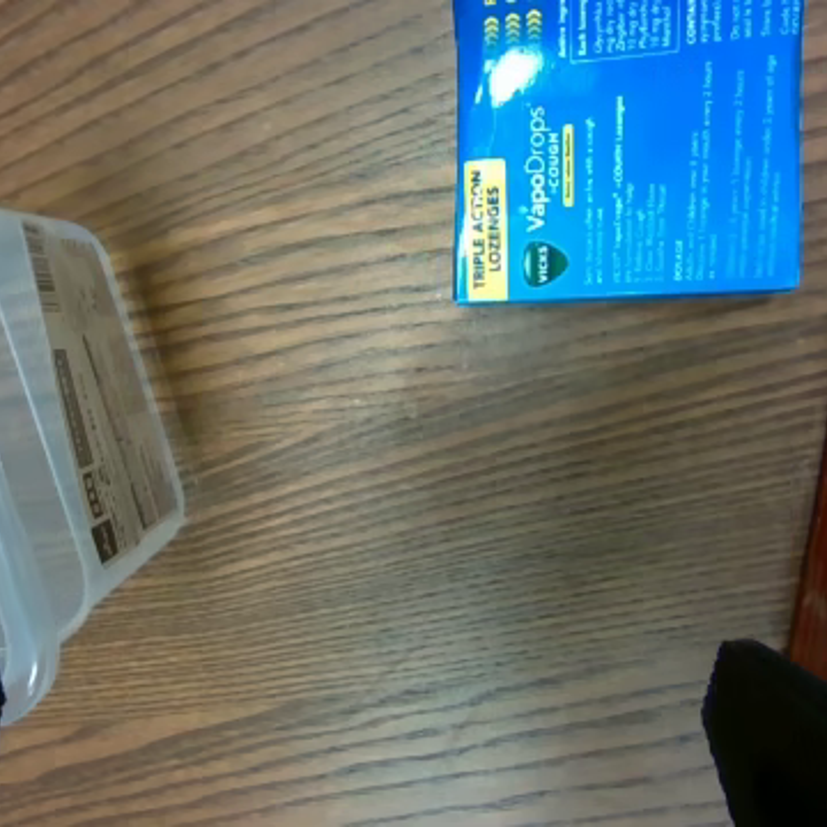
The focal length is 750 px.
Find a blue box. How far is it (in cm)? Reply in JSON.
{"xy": [628, 95], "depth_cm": 17.3}
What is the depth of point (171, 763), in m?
0.28
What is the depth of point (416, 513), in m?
0.24
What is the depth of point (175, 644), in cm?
26.6
